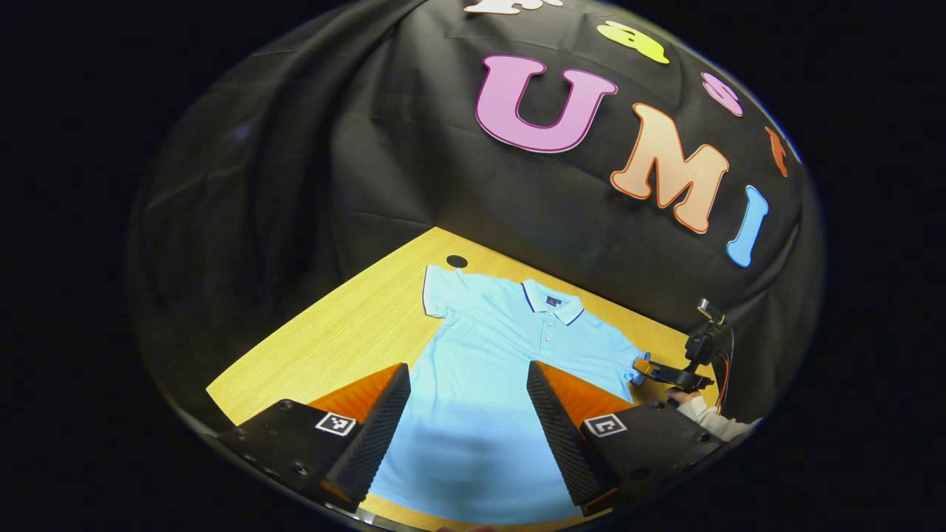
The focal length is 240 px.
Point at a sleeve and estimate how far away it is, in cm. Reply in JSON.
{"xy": [448, 294], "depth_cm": 45.7}
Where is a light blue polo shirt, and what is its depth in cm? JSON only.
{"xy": [523, 324], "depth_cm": 44.5}
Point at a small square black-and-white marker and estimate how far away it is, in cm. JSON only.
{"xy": [336, 423], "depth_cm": 6.3}
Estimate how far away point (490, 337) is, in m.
0.396
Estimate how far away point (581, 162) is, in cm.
43.0
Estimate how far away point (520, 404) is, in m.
0.293
